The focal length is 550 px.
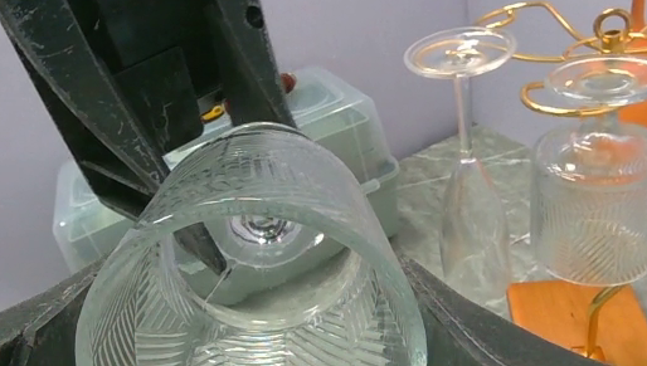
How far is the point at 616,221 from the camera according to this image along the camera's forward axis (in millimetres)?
295

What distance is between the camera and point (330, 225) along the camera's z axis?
0.361 feet

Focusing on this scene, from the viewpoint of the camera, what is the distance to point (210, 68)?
9.52 inches

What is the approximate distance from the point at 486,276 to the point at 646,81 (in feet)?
0.754

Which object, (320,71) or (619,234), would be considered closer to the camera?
(619,234)

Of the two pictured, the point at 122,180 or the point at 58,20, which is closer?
the point at 58,20

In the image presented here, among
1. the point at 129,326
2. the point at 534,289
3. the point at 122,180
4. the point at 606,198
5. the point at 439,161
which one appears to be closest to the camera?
the point at 129,326

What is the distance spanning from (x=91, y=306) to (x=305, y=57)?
0.758 meters

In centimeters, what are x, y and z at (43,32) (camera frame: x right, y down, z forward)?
(-9.3, -5.0, 17.5)

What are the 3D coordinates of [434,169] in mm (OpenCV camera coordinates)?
(177, -22, 897)

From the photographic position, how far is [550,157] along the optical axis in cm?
31.0

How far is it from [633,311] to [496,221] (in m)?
0.240

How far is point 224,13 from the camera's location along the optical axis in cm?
20.9

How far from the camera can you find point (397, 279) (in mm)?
106

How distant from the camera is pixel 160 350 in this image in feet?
0.419

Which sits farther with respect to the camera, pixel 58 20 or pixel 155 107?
pixel 155 107

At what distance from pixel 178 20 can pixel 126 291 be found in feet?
0.453

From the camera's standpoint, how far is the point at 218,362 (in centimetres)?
13.6

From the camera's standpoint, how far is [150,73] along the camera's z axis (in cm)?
22.2

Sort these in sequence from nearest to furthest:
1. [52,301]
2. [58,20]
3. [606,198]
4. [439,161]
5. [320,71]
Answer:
[52,301] → [58,20] → [606,198] → [320,71] → [439,161]

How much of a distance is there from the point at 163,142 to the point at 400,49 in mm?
708

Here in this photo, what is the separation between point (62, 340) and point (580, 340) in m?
0.553

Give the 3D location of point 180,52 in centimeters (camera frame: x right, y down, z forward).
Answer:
(-6.1, -5.5, 22.7)
